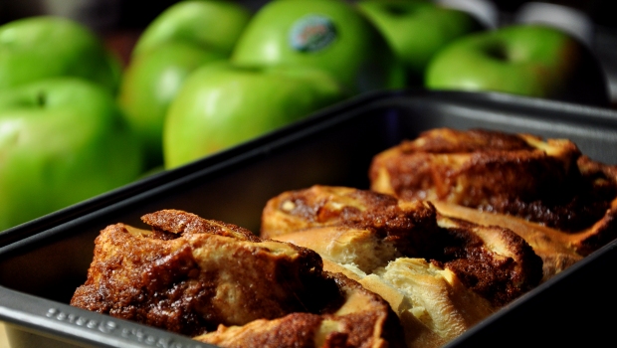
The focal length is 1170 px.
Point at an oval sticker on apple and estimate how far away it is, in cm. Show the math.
Pixel: (311, 33)
Edges: (290, 39), (335, 27)
Apparent size = √((335 - 290)² + (39 - 27)²) = 47 px
Actual size ≈ 2.1 cm
Distance = focal length × actual size / apparent size = 1170 × 2.1 / 47 = 52.3 cm
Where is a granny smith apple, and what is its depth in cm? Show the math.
Pixel: (520, 65)
Edges: (431, 61), (602, 71)
Apparent size = √((602 - 431)² + (71 - 61)²) = 171 px
Actual size ≈ 7.7 cm
Distance = focal length × actual size / apparent size = 1170 × 7.7 / 171 = 52.7 cm
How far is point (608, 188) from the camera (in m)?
0.403
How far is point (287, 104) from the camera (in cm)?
46.4
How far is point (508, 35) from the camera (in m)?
0.554
